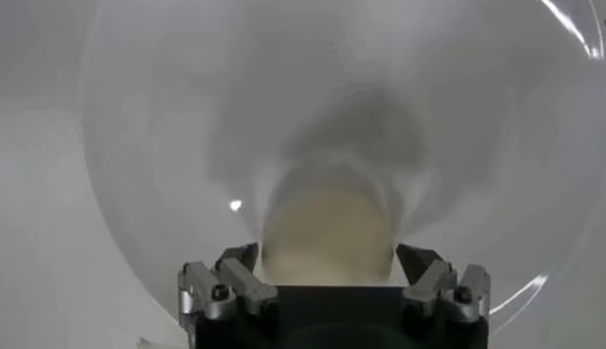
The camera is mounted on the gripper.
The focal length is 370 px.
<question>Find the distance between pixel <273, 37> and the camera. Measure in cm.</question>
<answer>~22.5 cm</answer>
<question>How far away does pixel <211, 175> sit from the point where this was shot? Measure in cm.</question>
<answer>~23.4 cm</answer>
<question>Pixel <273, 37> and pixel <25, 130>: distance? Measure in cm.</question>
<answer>~16.8 cm</answer>
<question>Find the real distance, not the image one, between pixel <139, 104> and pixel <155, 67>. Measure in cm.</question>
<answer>~2.4 cm</answer>
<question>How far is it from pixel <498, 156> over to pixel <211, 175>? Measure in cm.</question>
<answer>~18.5 cm</answer>
